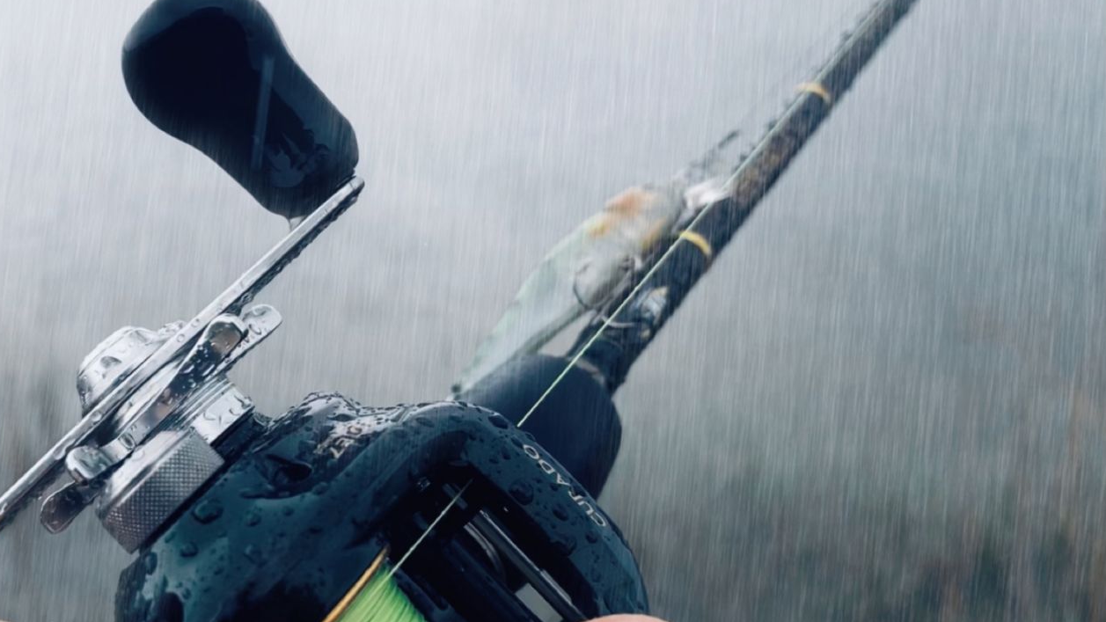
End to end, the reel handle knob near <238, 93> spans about 38 mm.
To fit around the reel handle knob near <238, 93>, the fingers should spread 20 mm.
